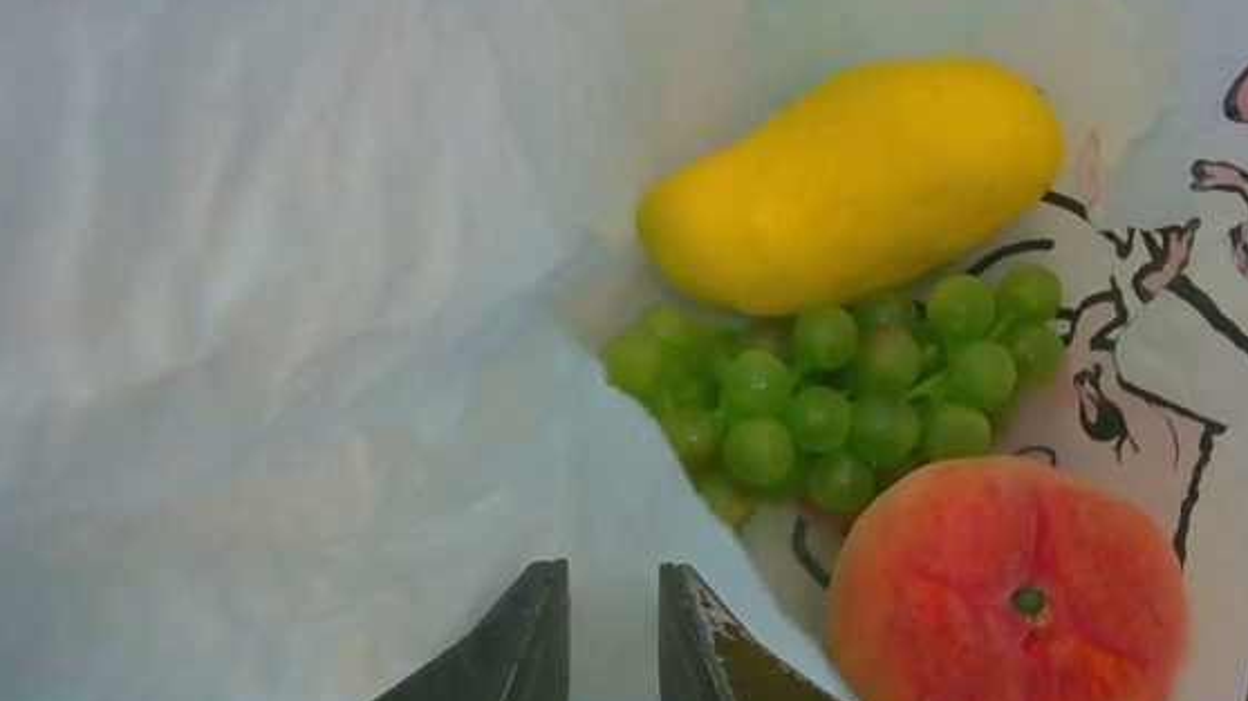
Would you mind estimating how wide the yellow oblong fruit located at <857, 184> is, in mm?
67mm

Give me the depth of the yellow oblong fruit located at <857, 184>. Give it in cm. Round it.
27cm

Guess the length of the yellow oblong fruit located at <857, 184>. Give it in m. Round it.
0.12m

